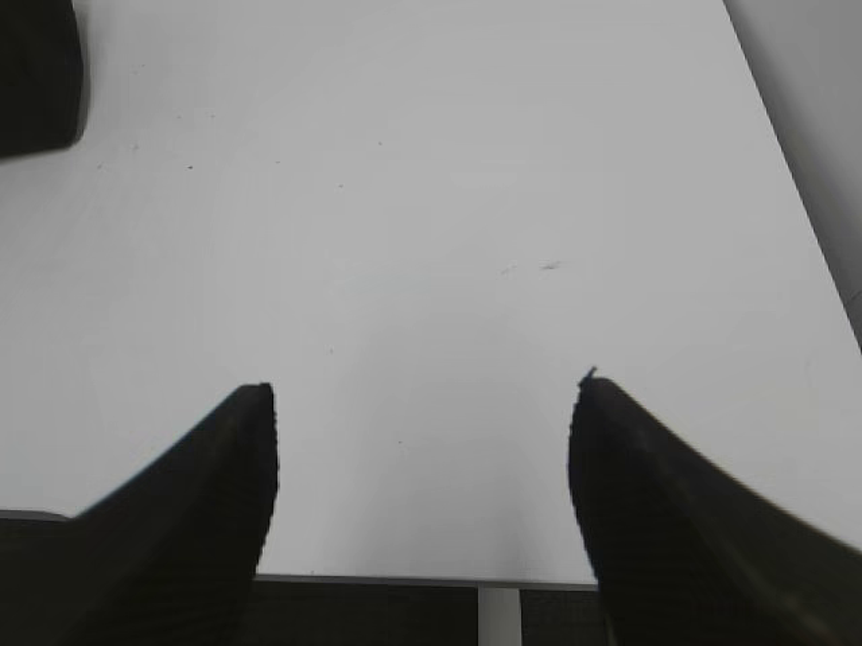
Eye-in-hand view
The black bag located at (38,74) lies roughly 376 millimetres from the fingertips.
